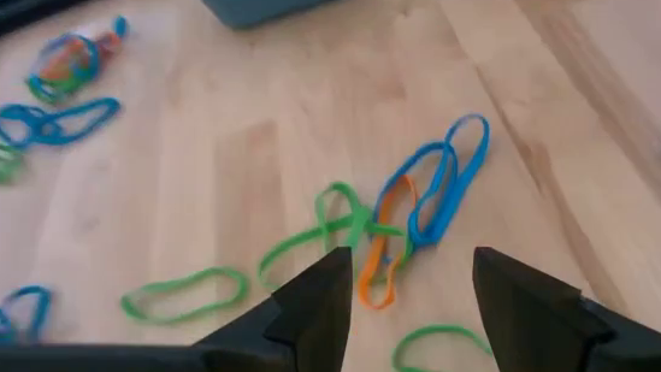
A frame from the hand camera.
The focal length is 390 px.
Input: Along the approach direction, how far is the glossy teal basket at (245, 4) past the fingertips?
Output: Around 9.9 inches to go.
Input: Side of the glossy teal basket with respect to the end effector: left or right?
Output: Left, judging by the image.
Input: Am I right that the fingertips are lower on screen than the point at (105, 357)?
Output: No.
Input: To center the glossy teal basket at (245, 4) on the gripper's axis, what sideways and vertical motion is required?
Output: Move the gripper 4.7 inches left and 3.9 inches up.
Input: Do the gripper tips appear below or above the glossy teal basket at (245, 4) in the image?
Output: The gripper tips appear below the glossy teal basket at (245, 4) in the image.
